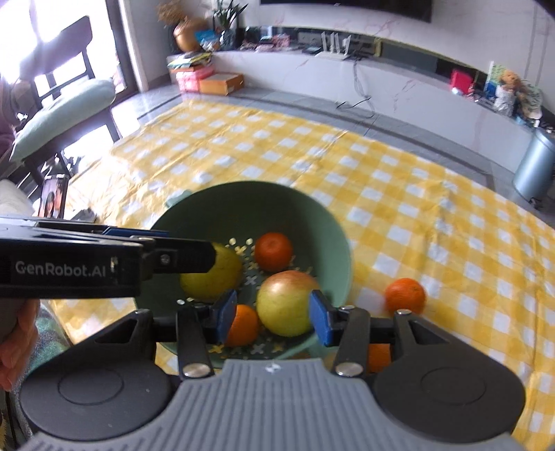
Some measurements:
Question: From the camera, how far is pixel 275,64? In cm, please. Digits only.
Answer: 157.7

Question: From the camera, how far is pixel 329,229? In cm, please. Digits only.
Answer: 24.8

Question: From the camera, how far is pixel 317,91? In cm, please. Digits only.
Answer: 156.7

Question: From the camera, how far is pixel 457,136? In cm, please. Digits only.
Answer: 121.4

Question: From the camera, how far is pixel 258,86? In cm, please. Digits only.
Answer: 177.6

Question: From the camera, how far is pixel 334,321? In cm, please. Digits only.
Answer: 9.7

